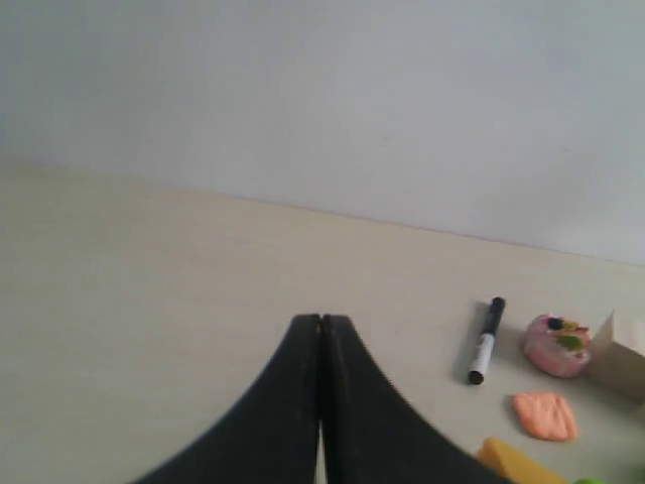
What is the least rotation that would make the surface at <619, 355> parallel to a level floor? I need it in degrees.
89
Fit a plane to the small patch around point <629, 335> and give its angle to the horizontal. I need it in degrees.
1
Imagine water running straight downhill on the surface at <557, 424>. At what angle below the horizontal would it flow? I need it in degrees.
4
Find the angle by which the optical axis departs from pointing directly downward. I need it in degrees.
54
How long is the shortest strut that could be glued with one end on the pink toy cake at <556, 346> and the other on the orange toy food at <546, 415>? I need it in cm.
3.1
